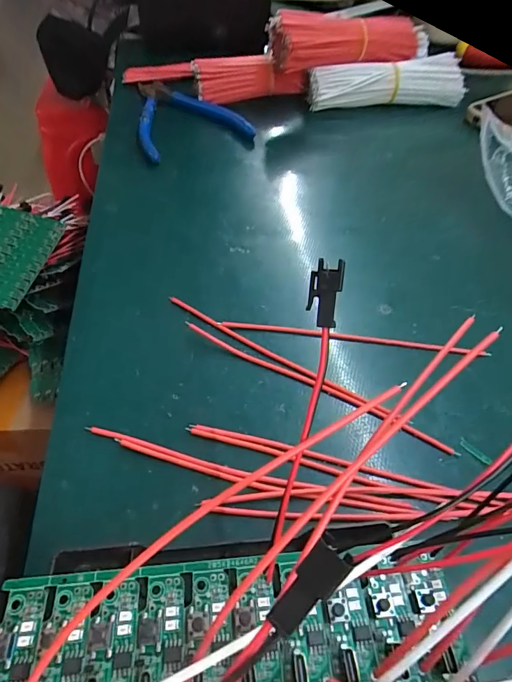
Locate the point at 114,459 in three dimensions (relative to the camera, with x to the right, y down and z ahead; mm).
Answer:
(-62, 52, 182)

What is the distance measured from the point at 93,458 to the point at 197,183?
227 millimetres

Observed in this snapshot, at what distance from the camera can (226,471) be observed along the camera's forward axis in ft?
0.59

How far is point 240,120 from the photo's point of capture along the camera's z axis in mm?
370

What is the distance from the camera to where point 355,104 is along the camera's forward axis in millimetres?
398

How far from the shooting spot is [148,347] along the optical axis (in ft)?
0.74

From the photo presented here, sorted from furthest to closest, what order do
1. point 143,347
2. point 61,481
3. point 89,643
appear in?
1. point 143,347
2. point 61,481
3. point 89,643

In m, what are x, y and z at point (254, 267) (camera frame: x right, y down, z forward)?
(-0.001, -0.047, 0.262)

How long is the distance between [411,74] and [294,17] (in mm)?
118

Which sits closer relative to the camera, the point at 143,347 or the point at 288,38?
the point at 143,347

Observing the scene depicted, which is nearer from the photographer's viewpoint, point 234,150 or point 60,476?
point 60,476

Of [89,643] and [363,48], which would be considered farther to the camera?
[363,48]

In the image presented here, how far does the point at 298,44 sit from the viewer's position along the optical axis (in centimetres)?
35.2

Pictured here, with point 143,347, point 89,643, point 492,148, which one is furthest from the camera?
point 492,148

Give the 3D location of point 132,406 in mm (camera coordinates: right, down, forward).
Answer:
(-60, 32, 202)

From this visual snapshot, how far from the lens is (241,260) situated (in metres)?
0.27

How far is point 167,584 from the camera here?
132 mm

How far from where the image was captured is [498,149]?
32.4 centimetres

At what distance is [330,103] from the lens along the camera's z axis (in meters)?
0.39

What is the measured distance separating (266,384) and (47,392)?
43.2 cm

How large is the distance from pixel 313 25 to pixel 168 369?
1.131ft

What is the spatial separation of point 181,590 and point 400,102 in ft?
1.46

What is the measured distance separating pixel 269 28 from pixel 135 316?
0.29m
